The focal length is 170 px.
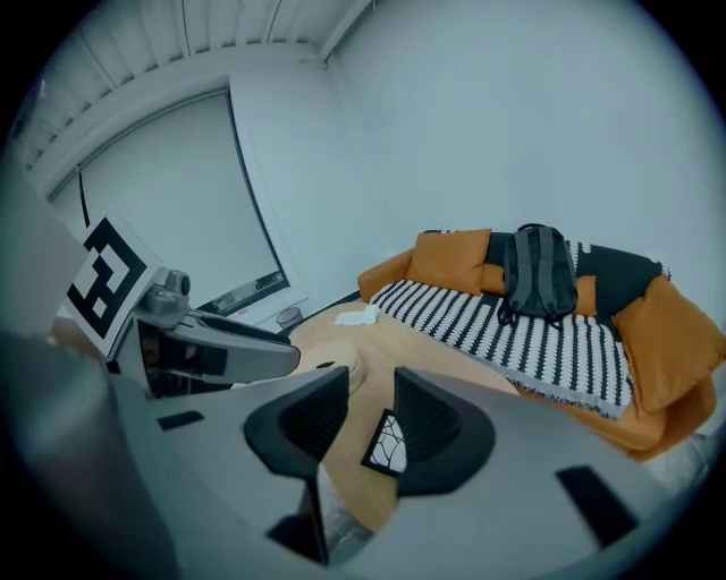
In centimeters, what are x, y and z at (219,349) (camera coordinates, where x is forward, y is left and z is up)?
(8.5, 9.3, -4.1)

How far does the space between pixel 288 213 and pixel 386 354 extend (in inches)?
56.01

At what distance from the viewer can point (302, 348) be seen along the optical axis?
71.1 centimetres

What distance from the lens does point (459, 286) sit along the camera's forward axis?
2.870 feet

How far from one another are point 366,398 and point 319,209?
1558 millimetres

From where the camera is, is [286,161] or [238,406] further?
[286,161]

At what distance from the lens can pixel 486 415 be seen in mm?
47

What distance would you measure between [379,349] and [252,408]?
58.9 centimetres

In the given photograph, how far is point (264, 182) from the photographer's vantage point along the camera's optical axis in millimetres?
1210

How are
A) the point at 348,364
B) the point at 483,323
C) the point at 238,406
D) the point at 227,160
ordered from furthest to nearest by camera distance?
the point at 227,160 → the point at 483,323 → the point at 348,364 → the point at 238,406

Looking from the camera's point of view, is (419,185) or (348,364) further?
(419,185)

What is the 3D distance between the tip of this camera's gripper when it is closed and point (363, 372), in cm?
44.0

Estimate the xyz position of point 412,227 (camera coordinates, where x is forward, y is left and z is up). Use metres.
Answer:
(1.381, -0.397, 0.500)

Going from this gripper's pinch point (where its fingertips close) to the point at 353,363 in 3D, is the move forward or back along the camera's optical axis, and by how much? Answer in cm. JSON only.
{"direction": "forward", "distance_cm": 35.2}

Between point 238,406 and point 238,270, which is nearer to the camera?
point 238,406

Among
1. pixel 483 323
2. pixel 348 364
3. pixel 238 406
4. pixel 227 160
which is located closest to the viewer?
pixel 238 406

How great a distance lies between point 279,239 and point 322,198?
557 millimetres

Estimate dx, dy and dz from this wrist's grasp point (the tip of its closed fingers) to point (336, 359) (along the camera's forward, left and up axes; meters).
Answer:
(0.382, 0.083, -0.173)

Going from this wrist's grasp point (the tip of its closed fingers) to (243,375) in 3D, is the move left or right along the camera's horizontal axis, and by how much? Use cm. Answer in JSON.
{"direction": "left", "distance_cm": 8.1}

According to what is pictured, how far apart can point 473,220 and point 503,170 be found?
34.9 centimetres

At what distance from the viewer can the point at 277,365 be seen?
121 millimetres

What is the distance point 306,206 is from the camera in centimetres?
144.1

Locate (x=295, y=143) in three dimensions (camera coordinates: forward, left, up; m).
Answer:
(1.220, 0.643, 1.304)

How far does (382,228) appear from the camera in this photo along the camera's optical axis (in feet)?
5.57

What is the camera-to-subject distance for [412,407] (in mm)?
83

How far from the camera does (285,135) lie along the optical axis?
115.3 cm

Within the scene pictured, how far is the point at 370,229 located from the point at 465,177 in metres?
1.11
